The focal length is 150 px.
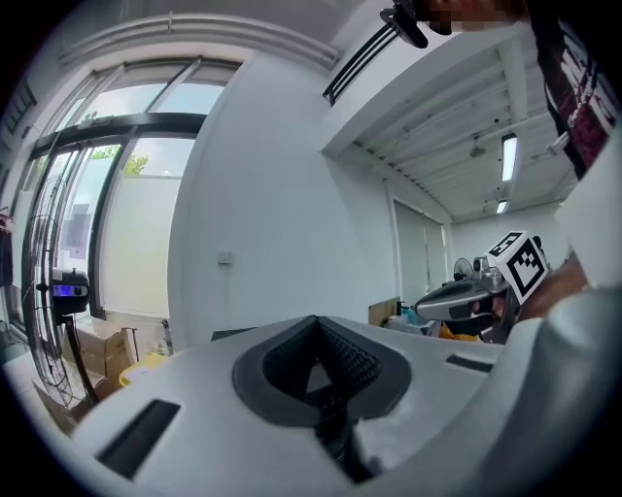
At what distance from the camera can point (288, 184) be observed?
1.171 meters

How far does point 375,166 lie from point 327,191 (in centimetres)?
99.4

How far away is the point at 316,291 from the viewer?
1.180 meters

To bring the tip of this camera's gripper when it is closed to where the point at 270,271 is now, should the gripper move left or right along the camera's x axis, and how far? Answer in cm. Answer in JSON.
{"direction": "left", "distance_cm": 31.0}

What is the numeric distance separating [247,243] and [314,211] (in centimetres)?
62.3

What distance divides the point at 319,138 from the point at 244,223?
4.123ft

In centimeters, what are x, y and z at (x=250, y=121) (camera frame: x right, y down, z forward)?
(-57.3, -114.2, 105.0)

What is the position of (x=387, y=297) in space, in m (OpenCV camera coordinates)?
(0.914, 0.636, 1.641)

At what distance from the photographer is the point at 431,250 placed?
2947mm

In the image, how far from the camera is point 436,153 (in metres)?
1.482

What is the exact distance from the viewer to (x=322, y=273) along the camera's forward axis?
1.230m

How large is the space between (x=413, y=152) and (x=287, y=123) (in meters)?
1.680

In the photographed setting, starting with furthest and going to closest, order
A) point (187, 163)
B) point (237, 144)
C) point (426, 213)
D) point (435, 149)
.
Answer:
point (426, 213) > point (435, 149) > point (237, 144) > point (187, 163)

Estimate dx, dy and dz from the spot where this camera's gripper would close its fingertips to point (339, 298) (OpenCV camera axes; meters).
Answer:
(0.237, 0.428, 1.178)

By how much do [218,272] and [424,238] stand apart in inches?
144.07

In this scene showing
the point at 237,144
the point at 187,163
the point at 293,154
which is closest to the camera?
the point at 187,163

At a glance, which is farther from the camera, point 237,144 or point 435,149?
point 435,149

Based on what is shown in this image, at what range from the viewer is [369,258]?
5.070 feet

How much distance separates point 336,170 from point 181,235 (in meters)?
1.510

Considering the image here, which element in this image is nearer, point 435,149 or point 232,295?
point 232,295

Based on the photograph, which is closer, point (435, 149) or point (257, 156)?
point (257, 156)

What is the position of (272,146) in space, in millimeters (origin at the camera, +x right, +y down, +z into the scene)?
(-357, -891, 1138)

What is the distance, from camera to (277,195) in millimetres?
1117

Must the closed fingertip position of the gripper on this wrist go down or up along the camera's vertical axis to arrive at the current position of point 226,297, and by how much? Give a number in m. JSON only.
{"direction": "down", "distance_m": 0.287}

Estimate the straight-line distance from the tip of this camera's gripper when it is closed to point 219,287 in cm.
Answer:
98.2

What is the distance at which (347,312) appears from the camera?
1317mm

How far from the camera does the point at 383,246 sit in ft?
5.590
